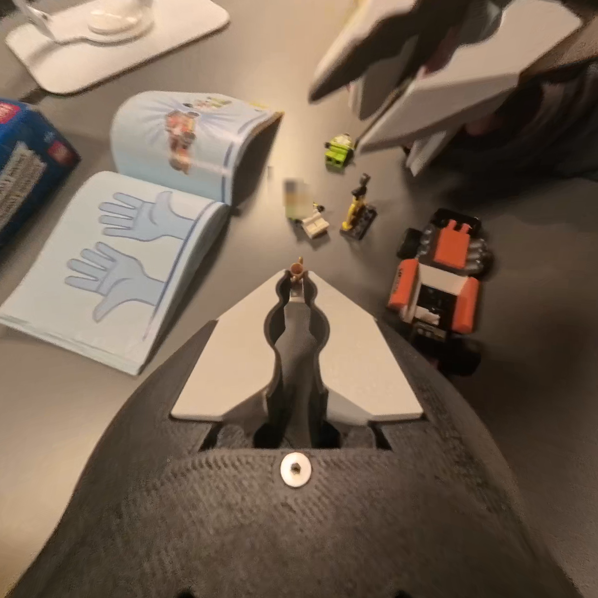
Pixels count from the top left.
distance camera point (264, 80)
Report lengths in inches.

Roughly 10.3 inches

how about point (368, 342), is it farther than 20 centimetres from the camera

No

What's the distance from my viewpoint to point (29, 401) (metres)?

Roughly 0.150 metres

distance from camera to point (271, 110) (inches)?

Roughly 9.4 inches

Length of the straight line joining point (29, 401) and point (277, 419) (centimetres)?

Roughly 14.9 centimetres

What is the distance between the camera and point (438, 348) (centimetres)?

Roughly 13.9 centimetres

